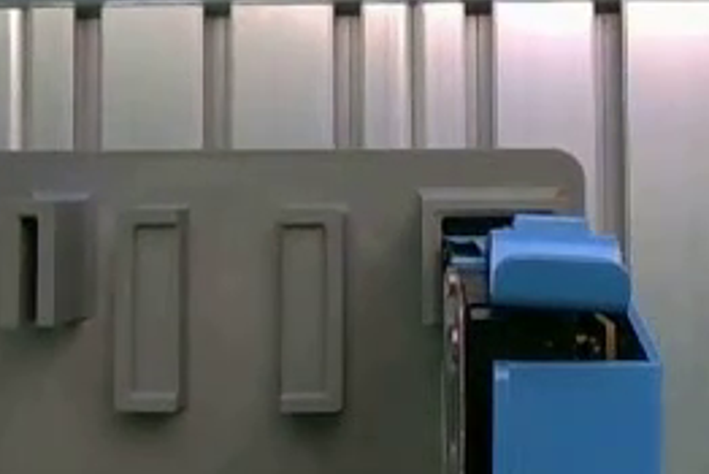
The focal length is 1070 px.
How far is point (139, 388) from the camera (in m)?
0.305
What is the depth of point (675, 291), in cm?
32.4
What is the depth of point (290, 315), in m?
0.307
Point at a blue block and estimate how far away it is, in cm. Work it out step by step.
Position in the image: (577, 442)
Edges: (493, 471), (661, 471)
Apparent size = 661 - 493 = 168 px
True size ≈ 1.9 cm
Depth = focal length × true size / apparent size = 1070 × 1.9 / 168 = 12.1 cm
